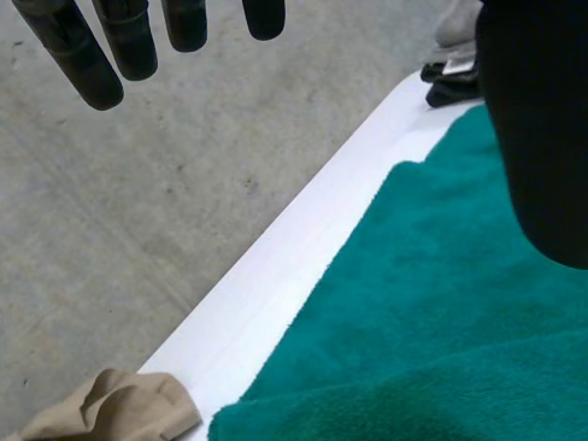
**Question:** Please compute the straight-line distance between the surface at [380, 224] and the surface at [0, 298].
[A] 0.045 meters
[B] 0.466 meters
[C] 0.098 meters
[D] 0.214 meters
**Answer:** B

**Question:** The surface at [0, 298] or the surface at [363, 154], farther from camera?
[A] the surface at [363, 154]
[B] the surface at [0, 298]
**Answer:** A

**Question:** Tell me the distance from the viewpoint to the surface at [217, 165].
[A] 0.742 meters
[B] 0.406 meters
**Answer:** A

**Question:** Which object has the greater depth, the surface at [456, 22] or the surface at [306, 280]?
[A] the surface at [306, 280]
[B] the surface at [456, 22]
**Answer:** B

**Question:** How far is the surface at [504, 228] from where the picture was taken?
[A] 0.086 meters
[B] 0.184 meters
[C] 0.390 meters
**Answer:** C

